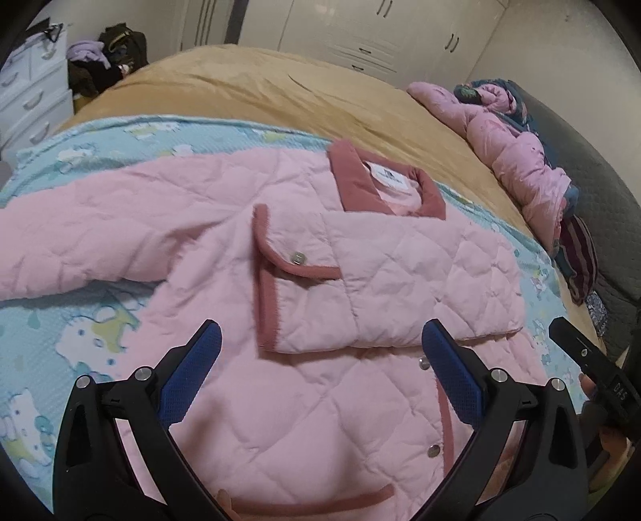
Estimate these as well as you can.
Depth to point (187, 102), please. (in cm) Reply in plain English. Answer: The camera is separated from point (187, 102) by 42.4 centimetres.
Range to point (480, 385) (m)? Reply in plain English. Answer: Point (480, 385) is at a depth of 0.060 metres.
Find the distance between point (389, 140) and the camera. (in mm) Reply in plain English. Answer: Point (389, 140) sits 581 millimetres from the camera.
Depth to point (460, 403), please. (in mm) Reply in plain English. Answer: From the lens, point (460, 403) is about 67 millimetres away.
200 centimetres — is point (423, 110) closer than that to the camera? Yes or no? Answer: Yes.
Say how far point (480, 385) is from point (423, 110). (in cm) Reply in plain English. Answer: The distance of point (480, 385) from point (423, 110) is about 148.0 centimetres.
